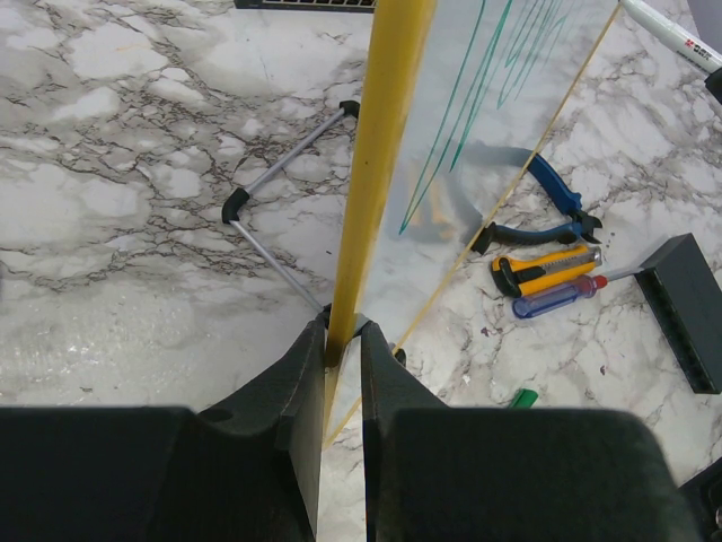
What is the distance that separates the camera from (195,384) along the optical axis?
274mm

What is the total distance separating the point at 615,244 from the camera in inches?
19.24

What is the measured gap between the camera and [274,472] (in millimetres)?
65

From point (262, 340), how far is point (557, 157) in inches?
14.65

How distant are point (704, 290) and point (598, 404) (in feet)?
0.689

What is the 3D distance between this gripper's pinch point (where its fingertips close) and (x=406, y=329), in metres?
0.200

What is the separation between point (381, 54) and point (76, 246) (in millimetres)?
263

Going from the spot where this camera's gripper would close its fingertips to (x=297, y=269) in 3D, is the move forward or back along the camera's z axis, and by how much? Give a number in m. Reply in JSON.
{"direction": "forward", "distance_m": 0.169}

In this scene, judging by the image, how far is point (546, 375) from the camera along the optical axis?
40.4 centimetres

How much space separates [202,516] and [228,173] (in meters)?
0.293

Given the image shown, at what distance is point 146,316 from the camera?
0.883 ft

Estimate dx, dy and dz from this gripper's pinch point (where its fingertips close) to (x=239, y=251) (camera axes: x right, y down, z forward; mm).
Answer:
(-79, -36, 154)

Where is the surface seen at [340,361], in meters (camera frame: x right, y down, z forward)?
(-0.008, 0.027, 0.139)

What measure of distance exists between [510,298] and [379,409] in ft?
1.152

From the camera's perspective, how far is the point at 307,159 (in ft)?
1.117

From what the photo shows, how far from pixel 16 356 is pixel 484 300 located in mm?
332

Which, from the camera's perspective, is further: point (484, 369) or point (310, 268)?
point (484, 369)

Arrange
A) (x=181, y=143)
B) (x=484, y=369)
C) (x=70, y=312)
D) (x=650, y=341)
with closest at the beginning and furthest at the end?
(x=70, y=312) → (x=181, y=143) → (x=484, y=369) → (x=650, y=341)

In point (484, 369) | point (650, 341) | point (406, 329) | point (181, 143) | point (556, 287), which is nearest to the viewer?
point (181, 143)

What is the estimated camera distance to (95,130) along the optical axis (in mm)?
279

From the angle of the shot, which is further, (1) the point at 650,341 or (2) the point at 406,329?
(1) the point at 650,341

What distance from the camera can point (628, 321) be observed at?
473 millimetres

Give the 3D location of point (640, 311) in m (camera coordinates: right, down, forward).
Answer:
(0.305, 0.039, 0.485)

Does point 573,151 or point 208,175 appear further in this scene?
point 573,151

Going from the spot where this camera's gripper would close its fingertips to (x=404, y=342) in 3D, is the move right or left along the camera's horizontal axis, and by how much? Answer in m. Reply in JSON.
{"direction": "right", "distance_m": 0.038}

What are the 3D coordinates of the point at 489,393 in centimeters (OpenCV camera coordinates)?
(10.5, 9.9, 37.1)

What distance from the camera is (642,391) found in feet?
1.507
